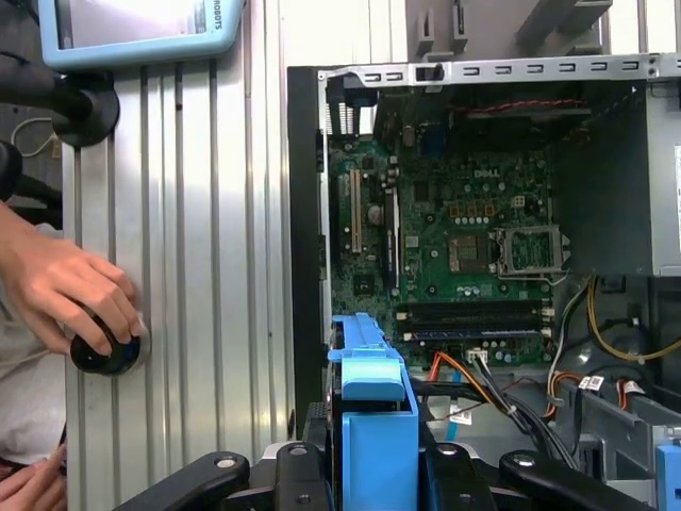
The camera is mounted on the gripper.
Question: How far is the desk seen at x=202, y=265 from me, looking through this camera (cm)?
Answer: ~47.3 centimetres

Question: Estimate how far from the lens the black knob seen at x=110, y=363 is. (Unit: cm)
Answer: ~42.6 centimetres

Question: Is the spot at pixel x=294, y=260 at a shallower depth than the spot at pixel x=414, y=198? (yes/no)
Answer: Yes

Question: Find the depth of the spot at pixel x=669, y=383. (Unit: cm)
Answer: ~41.6 centimetres

